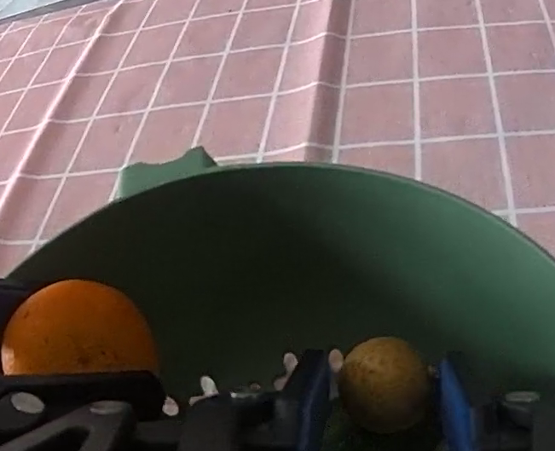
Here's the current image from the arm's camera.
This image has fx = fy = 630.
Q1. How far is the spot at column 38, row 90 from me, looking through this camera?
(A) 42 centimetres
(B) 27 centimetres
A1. (A) 42 centimetres

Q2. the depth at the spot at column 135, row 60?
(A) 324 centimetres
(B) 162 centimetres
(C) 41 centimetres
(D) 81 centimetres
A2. (C) 41 centimetres

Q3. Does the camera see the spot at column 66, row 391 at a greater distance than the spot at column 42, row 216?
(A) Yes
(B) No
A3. (B) No

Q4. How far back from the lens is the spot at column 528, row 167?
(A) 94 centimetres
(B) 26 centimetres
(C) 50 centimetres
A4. (B) 26 centimetres

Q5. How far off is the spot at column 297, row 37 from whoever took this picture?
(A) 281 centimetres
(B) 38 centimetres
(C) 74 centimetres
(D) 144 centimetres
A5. (B) 38 centimetres

